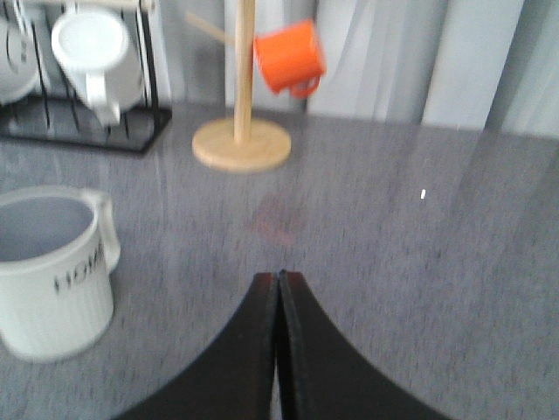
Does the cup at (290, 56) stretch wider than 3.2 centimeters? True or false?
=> True.
